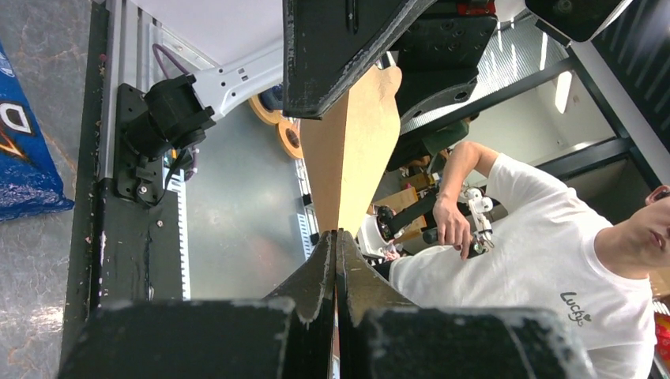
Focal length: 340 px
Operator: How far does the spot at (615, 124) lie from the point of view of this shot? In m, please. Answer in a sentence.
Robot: The spot at (615, 124) sits 3.397m from the camera.
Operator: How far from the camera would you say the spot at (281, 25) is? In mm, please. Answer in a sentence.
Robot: The spot at (281, 25) has a depth from the camera of 744mm.
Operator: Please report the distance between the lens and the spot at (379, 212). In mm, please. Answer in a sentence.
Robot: The z-distance from the camera to the spot at (379, 212) is 1107mm.
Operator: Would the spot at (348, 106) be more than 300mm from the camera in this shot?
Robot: nope
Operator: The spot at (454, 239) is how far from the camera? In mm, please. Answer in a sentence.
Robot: The spot at (454, 239) lies at roughly 896mm from the camera.
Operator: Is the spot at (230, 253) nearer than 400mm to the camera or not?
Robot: nope
